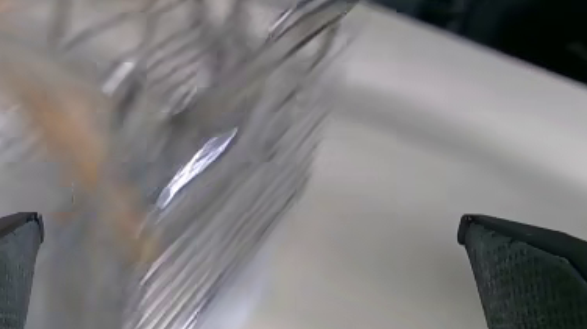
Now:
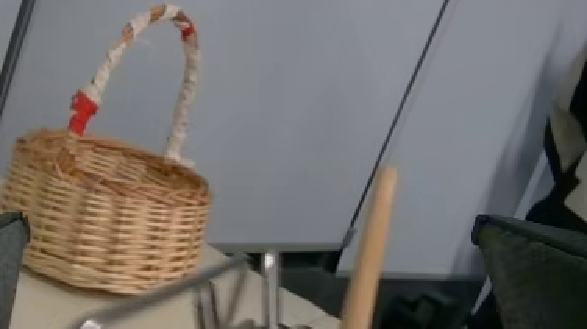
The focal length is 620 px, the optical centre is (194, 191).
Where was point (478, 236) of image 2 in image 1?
on the gripper
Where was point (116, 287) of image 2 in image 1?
out of view
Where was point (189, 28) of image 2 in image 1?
out of view
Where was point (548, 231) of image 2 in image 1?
on the gripper
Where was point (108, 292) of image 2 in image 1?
out of view
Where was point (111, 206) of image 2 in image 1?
out of view
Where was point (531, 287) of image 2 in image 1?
on the gripper
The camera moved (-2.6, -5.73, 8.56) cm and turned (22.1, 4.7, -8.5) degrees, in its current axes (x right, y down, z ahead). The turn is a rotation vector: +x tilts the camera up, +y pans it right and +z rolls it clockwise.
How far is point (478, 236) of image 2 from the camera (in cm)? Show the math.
Same point in image 1: it moves with the camera, so can't triangulate
Estimated depth ≈ 10.2 cm
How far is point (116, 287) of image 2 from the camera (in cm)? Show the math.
Same point in image 1: out of view, so can't triangulate
Estimated depth ≈ 50.5 cm
